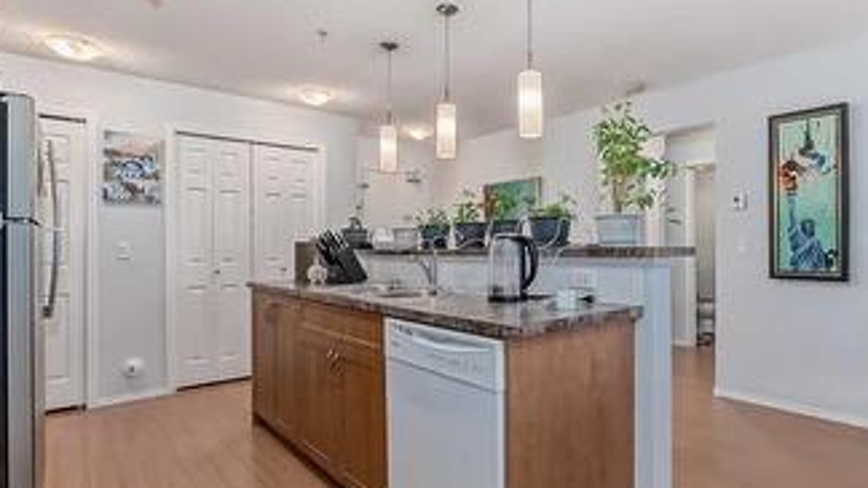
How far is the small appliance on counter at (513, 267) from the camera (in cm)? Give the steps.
Edges: (513, 234), (513, 301)
Physical size ≈ 25.7 cm
Size in pixels = 301 - 234 = 67 px
Focal length ≈ 530 px
Distance from the camera = focal length × physical size / size in pixels = 530 × 25.7 / 67 = 203.3 cm
